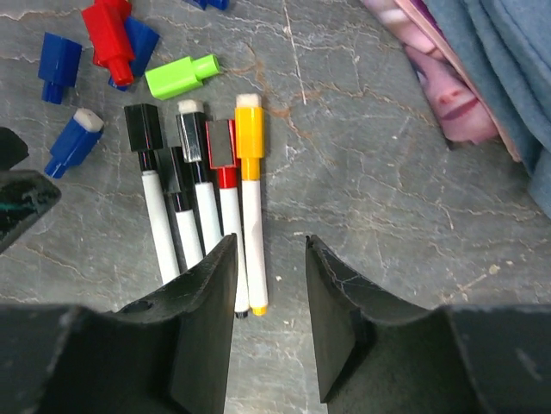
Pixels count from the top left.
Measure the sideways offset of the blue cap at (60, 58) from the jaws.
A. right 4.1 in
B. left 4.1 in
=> B. left 4.1 in
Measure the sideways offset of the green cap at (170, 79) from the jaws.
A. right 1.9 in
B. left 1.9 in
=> B. left 1.9 in
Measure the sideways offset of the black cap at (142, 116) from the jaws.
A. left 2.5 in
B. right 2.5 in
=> A. left 2.5 in
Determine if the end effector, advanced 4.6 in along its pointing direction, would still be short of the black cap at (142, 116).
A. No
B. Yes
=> A. No
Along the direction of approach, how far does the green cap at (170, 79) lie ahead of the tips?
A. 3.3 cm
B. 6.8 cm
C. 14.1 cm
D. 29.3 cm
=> B. 6.8 cm
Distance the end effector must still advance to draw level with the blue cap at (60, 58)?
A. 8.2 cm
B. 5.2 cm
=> A. 8.2 cm
